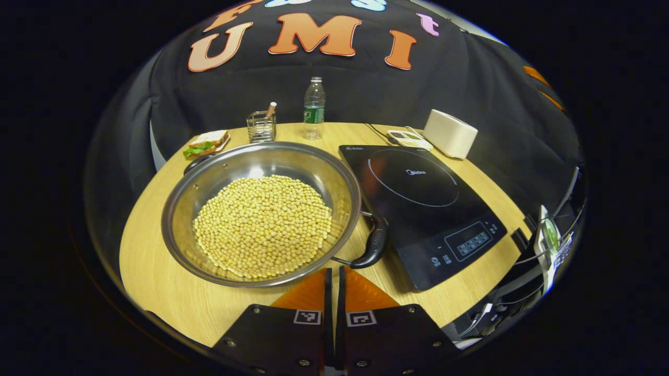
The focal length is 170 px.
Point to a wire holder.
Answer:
(261, 127)

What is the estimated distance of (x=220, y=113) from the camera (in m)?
0.555

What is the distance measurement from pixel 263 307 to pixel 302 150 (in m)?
0.259

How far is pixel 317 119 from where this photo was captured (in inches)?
17.47

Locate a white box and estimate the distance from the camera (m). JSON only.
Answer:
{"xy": [450, 133], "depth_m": 0.440}

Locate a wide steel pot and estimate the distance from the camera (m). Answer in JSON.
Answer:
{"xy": [261, 211], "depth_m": 0.230}

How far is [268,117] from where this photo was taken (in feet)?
1.193

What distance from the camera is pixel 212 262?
149 mm

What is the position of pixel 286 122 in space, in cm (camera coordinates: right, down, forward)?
(-21.5, -35.4, 67.7)

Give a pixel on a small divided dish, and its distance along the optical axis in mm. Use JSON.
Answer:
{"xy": [405, 137], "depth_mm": 523}

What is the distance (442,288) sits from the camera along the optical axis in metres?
0.162

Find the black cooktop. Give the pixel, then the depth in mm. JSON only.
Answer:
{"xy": [423, 206], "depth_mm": 226}

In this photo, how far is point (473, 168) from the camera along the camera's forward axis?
0.455 meters

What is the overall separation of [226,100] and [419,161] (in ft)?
2.594

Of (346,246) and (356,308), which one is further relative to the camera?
(346,246)

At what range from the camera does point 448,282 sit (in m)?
0.167

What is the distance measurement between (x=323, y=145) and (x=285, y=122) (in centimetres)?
35.7

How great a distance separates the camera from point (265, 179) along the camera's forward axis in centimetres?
27.8

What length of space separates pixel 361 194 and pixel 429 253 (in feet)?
0.447

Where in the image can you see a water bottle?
(313, 108)

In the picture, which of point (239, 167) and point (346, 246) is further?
point (239, 167)

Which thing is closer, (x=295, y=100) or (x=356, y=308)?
(x=356, y=308)

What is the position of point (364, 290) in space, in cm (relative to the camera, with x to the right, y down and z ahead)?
(2.1, 7.9, 9.8)
